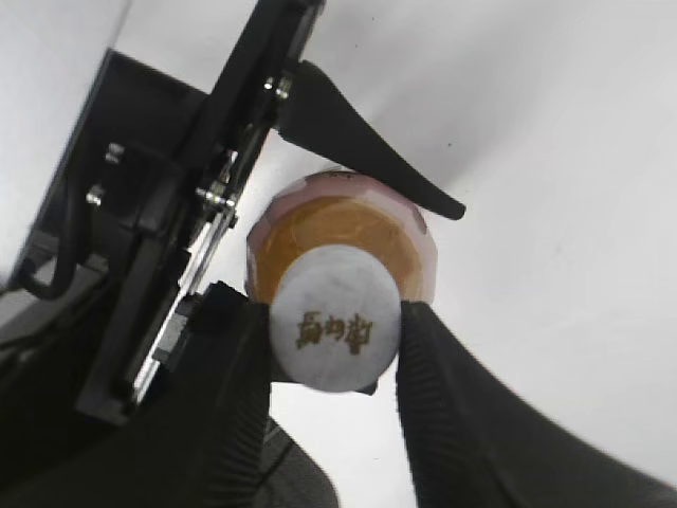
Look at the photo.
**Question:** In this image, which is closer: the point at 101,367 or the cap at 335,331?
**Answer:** the cap at 335,331

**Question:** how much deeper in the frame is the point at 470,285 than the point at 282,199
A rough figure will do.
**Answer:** approx. 17 cm

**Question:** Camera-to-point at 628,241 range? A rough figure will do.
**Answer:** approx. 32 cm

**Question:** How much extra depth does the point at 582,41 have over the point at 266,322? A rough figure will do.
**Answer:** approx. 20 cm

